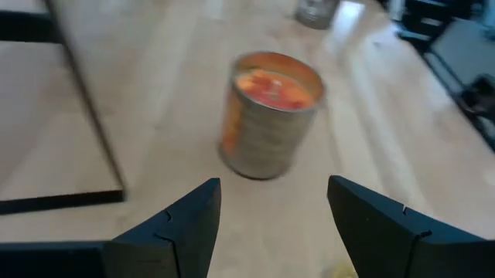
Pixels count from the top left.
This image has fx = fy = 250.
In this image, how far are the gripper's fingertips from the orange candle at (271,87)? (in millimeters) Just the number. Answer: 120
